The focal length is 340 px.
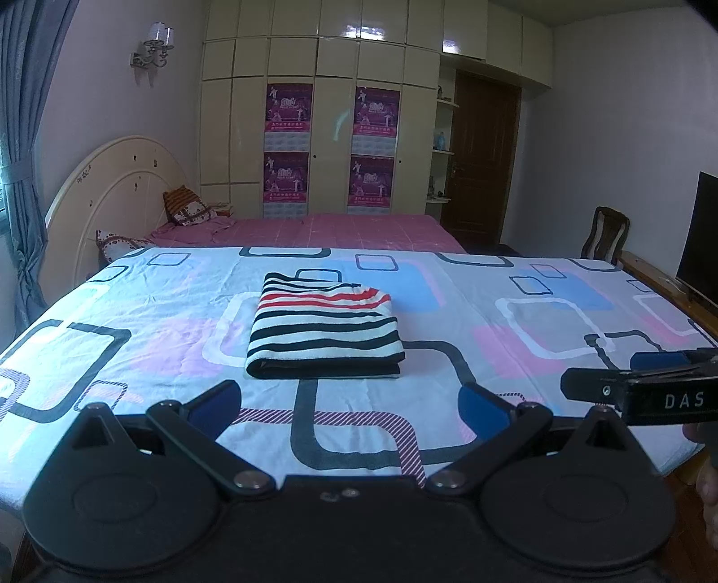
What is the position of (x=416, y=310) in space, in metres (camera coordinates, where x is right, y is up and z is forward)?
(0.131, -0.014, 0.661)

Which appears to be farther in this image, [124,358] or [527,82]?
[527,82]

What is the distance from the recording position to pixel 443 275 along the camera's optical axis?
32.83 inches

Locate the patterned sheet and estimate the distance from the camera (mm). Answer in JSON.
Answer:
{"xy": [539, 323], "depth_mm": 635}

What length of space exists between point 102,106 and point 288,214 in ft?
6.394

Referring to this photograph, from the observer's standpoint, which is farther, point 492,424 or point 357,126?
point 357,126

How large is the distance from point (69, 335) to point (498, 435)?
2.186ft

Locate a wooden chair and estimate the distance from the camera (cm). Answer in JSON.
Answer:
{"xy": [606, 233], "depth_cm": 210.8}

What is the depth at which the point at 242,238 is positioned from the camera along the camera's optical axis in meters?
1.936

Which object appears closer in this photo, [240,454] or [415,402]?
[240,454]

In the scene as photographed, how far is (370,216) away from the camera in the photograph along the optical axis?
7.789 feet

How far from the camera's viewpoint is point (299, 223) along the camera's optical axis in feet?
7.196

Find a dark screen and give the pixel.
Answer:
[700,238]

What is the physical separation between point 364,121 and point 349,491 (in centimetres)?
300.0

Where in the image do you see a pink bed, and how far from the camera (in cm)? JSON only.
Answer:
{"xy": [314, 229], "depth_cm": 198.2}

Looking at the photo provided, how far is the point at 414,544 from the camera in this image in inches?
1.69

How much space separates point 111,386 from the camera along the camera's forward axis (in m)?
0.370

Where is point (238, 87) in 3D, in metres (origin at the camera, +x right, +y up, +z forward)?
(-0.954, 1.830, 2.282)

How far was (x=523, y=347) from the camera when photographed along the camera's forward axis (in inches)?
21.79

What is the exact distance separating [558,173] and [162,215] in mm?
3485

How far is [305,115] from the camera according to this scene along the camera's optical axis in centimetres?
250.0
